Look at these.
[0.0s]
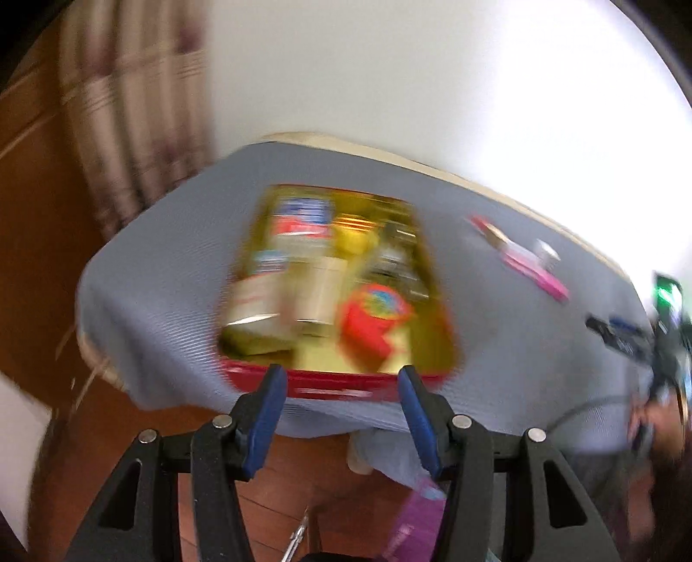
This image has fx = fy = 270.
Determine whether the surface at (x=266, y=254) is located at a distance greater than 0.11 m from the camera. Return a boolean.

true

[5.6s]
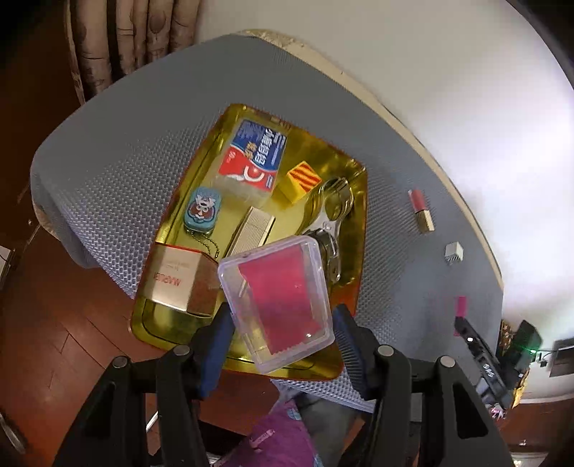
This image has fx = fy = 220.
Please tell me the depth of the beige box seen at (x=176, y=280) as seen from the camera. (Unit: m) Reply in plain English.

The beige box seen at (x=176, y=280) sits about 0.133 m away.

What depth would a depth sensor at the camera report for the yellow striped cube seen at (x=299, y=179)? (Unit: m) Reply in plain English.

The yellow striped cube seen at (x=299, y=179) sits about 0.221 m away.

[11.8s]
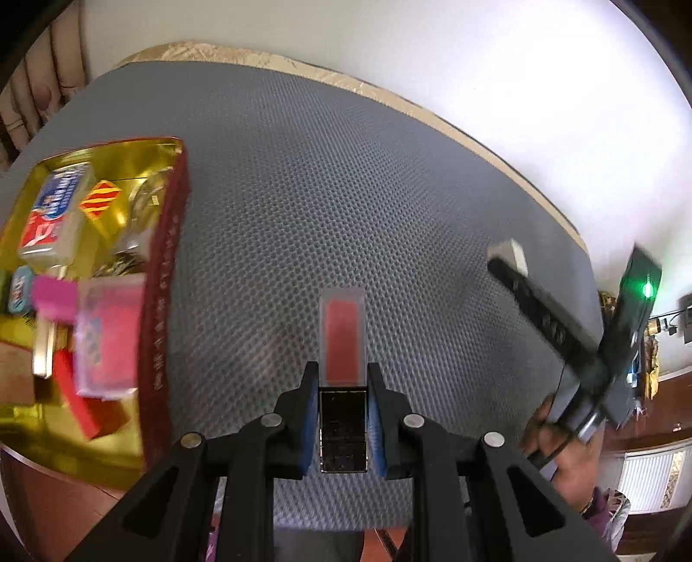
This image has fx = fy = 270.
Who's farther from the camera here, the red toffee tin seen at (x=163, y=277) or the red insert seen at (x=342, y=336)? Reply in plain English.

The red toffee tin is the more distant one.

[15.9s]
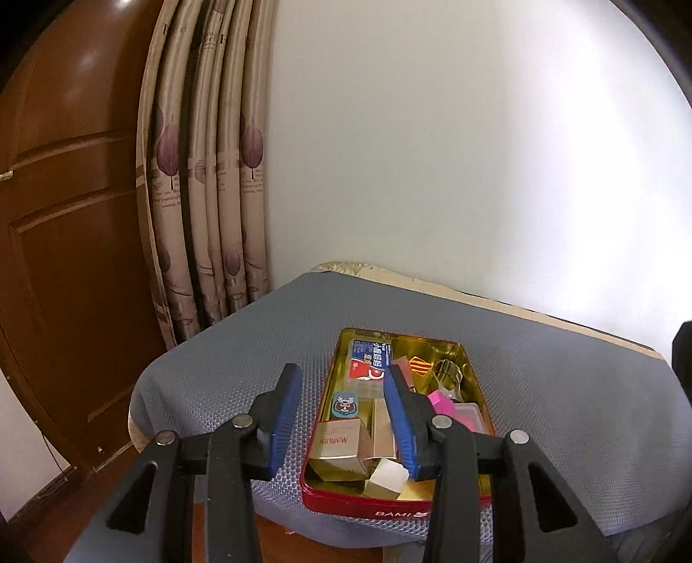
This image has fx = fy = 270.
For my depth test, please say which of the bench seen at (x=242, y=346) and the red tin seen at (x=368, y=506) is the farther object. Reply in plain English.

The bench sits farther back.

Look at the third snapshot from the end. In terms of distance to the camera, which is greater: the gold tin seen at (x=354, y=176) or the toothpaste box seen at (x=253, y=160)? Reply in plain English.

The gold tin sits farther back.

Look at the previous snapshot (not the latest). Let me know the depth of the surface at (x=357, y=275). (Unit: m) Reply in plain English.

0.210 m from the camera.

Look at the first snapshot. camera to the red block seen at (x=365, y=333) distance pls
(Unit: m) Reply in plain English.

Somewhere near 0.229 m.

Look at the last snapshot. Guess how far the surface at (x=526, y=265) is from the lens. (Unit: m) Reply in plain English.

That's 0.558 m.

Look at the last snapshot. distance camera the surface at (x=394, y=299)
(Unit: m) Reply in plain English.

Depth: 0.596 m.

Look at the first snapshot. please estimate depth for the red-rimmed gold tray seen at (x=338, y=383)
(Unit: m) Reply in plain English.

Somewhere near 0.175 m.

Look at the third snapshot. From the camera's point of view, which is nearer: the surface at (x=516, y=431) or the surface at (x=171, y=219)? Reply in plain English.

The surface at (x=171, y=219).

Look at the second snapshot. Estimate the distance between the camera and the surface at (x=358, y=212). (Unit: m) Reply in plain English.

It's about 0.234 m away.

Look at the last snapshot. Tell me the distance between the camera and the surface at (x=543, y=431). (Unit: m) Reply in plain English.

0.250 m or so.

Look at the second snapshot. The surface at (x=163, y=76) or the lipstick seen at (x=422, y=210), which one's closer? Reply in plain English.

The closer one is the surface at (x=163, y=76).

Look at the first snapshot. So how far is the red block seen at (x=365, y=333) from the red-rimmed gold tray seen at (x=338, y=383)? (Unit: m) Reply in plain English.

About 0.065 m.

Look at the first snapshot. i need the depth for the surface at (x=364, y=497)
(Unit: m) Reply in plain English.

0.583 m, roughly.

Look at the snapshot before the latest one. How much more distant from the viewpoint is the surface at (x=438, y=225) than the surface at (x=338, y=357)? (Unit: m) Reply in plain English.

I'd say 0.154 m.

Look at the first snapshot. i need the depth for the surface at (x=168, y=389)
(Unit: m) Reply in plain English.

Maybe 0.393 m.

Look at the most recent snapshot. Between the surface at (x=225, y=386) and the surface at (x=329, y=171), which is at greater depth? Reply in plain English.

I'd go with the surface at (x=329, y=171).

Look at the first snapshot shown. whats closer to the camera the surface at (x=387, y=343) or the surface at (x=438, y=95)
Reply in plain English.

Looks like the surface at (x=387, y=343).

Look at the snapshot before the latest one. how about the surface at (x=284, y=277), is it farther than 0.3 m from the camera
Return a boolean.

false

